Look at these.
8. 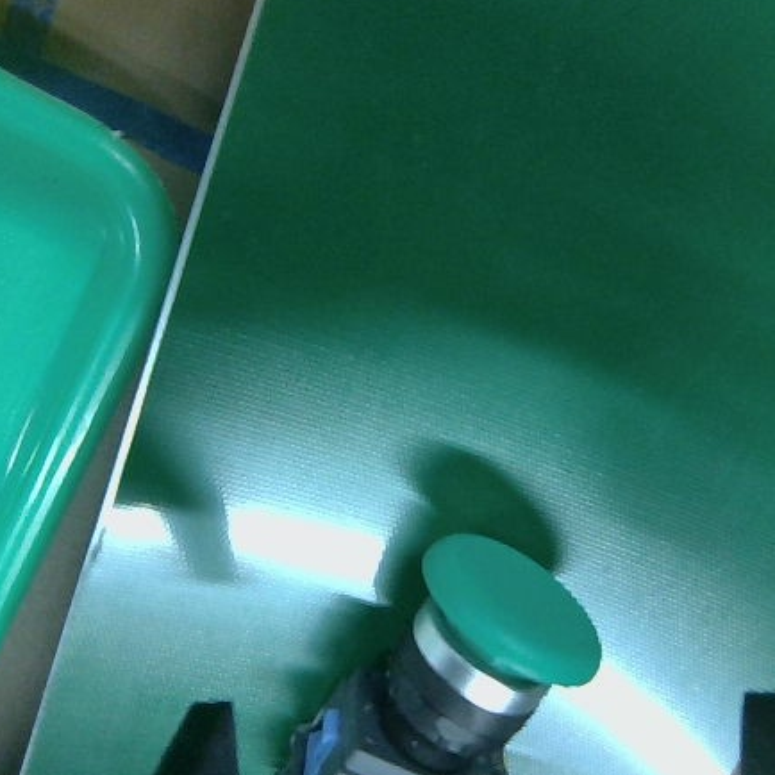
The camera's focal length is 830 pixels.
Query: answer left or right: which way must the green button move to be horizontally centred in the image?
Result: left
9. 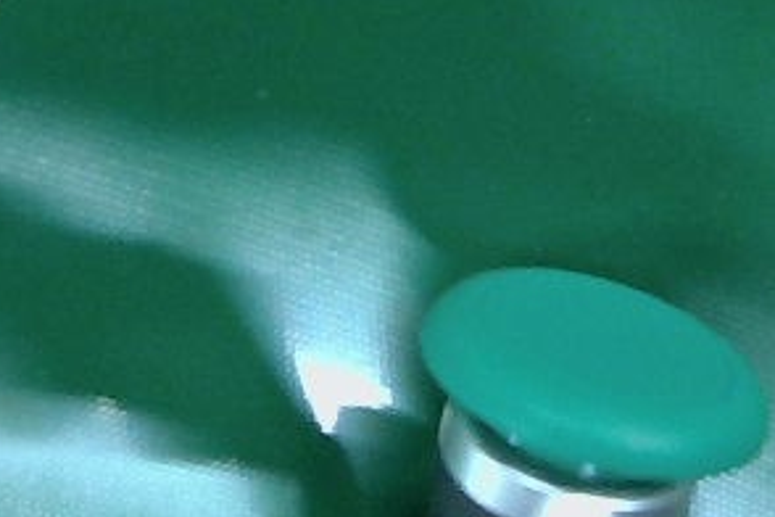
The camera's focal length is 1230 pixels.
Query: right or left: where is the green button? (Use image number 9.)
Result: right
